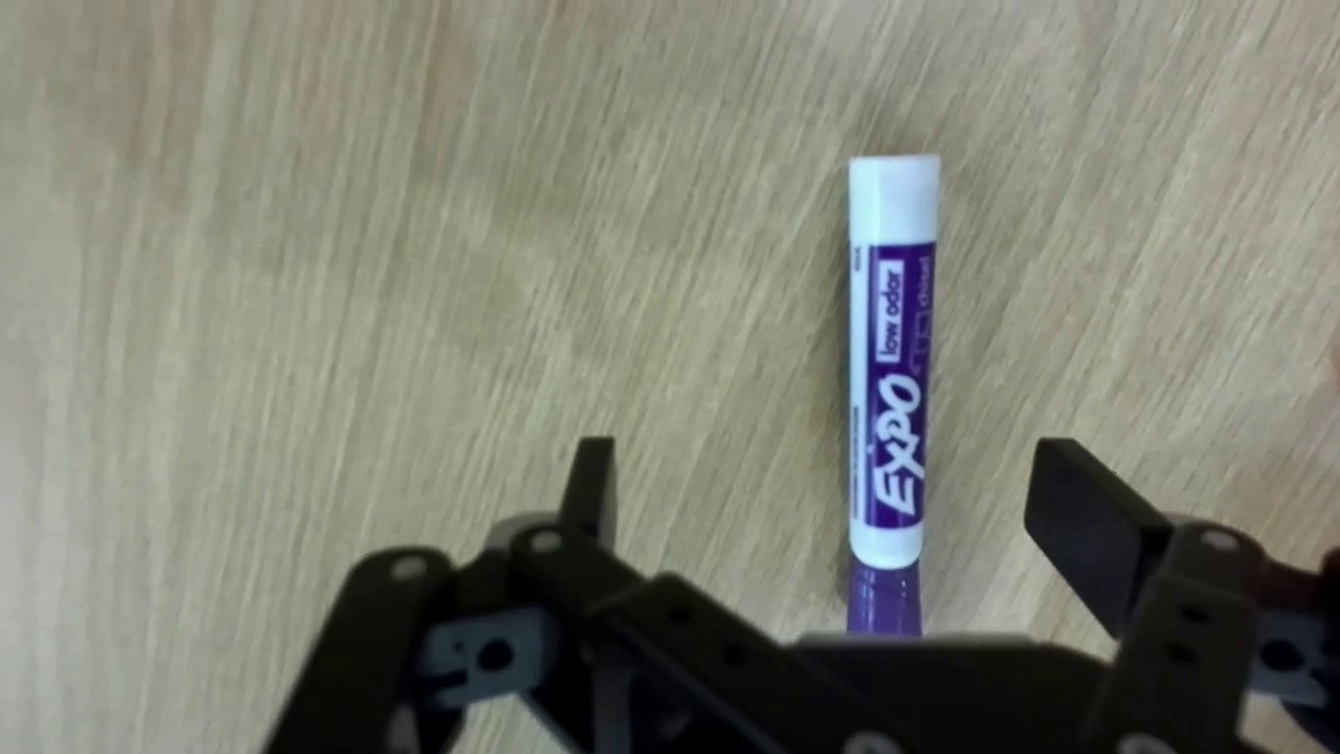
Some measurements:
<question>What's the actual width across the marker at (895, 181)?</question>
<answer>1.7 cm</answer>
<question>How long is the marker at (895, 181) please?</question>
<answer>9.2 cm</answer>
